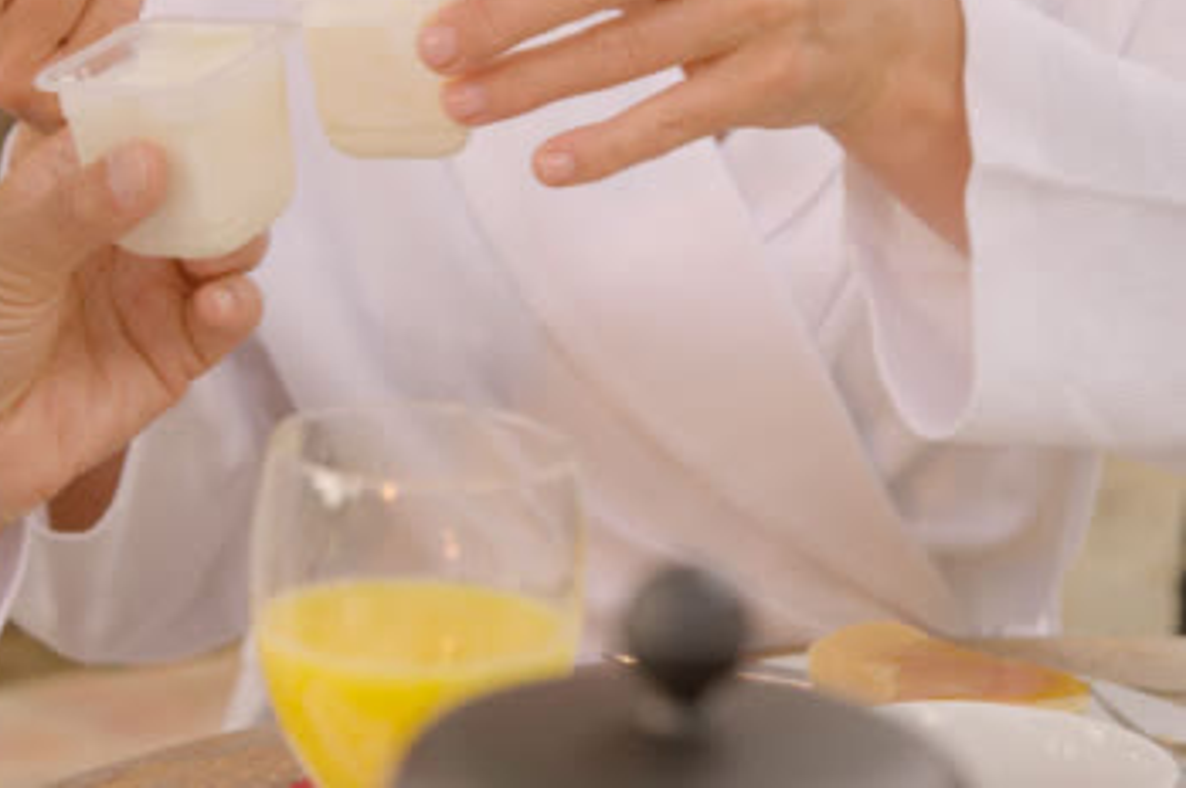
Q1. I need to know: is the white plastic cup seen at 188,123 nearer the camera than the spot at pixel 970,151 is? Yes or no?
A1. Yes

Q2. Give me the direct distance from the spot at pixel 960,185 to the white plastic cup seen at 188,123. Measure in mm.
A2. 282 millimetres

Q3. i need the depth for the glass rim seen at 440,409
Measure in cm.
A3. 69.4 centimetres

